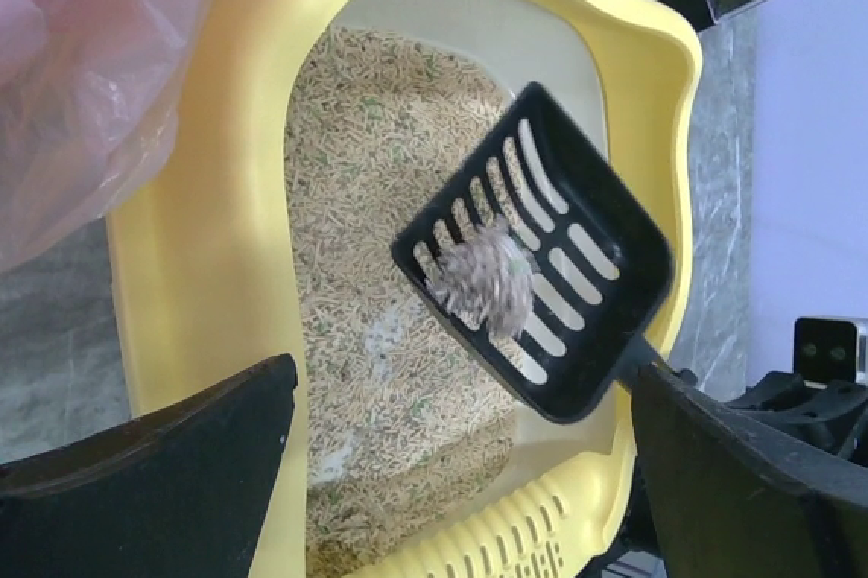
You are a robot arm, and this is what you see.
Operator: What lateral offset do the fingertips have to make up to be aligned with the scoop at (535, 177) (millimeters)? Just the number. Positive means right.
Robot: 26
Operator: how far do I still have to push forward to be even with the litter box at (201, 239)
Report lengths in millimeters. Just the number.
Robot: 52
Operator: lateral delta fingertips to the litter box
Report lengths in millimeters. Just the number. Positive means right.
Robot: -84
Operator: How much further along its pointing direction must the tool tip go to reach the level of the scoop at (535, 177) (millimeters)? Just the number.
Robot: 118
